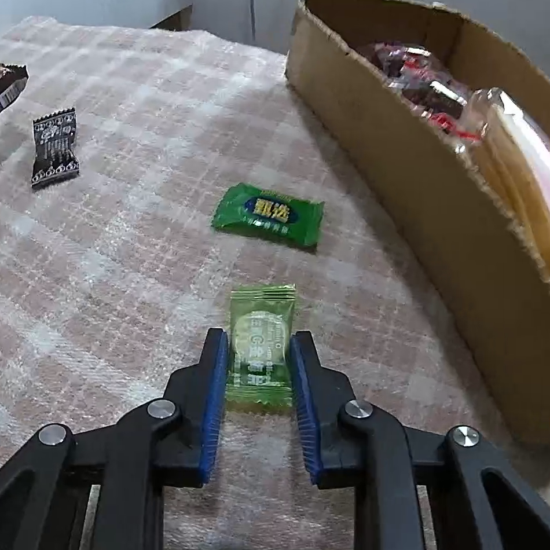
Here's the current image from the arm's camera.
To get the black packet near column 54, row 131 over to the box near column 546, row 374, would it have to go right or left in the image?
right
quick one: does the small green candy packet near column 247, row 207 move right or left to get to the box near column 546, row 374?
right
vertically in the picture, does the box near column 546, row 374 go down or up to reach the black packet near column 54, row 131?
up
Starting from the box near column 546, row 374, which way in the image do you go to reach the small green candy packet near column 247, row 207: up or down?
up
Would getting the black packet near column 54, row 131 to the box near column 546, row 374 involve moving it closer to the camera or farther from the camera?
closer
